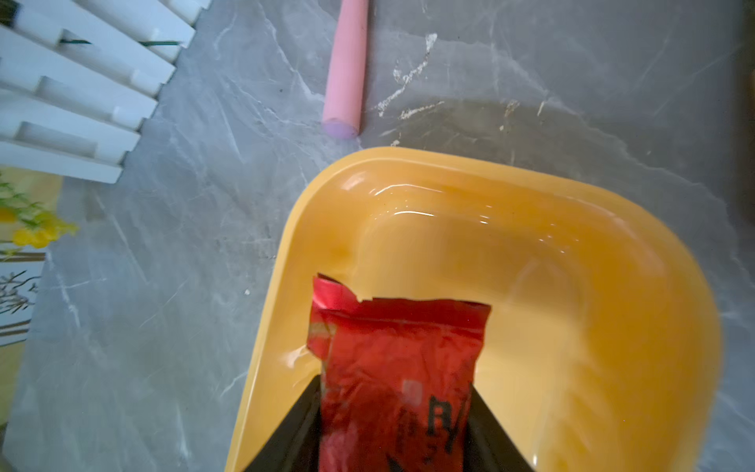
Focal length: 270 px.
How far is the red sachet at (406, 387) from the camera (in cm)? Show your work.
True span ≈ 4.0 cm
Edge pixels: (322, 373), (469, 399)
Span in pixels = √((469 − 322)² + (399 − 373)²) = 149 px
Depth = focal length × true span ÷ span in pixels = 270 × 4.0 ÷ 149 = 7.2 cm
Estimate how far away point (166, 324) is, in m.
0.233
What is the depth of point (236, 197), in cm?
21.7
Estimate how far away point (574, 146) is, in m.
0.149
